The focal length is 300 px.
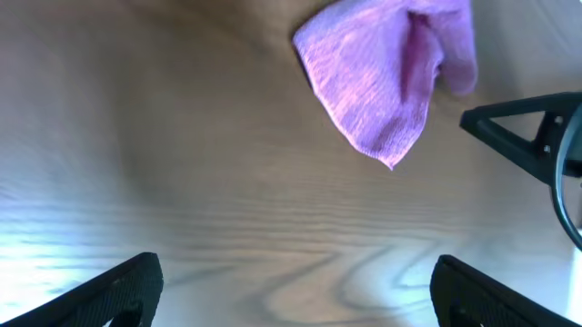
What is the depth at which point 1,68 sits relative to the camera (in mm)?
159

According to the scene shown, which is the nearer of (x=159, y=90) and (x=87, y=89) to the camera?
(x=87, y=89)

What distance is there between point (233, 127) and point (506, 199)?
54.0 cm

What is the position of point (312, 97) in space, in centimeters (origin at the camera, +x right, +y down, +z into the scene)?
(1.8, -6.2, 27.6)

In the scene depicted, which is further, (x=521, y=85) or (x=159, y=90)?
(x=521, y=85)

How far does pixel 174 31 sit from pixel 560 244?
3.147 ft

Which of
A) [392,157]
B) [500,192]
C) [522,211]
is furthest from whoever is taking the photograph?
[522,211]

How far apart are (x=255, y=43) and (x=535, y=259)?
0.746 meters

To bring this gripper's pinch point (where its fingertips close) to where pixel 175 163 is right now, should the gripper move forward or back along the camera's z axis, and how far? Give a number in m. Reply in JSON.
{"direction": "forward", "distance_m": 0.118}

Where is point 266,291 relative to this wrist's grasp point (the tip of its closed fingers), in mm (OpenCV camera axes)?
(-23, 80, 168)

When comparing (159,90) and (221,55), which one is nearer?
(159,90)

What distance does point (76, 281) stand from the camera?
0.606ft

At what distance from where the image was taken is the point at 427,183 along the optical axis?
1.284 ft

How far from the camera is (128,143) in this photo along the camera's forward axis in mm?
196

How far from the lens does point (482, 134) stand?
0.783ft

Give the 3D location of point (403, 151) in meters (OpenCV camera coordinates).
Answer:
(0.126, -0.015, 0.337)

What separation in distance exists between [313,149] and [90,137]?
17.6 centimetres

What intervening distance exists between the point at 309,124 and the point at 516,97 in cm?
47.1

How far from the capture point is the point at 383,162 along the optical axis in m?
0.332

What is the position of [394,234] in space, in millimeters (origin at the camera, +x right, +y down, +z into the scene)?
(122, 86, 358)

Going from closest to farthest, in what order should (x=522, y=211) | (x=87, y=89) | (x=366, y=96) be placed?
(x=87, y=89) → (x=366, y=96) → (x=522, y=211)

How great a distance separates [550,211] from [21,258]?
899mm

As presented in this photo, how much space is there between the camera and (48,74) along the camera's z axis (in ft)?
0.559

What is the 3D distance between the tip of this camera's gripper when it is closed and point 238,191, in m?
0.154

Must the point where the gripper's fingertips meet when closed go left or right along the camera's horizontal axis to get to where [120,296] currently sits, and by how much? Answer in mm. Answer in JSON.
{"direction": "left", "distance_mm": 43}

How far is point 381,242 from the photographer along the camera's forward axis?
0.346 m

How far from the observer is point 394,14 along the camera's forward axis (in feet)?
1.033
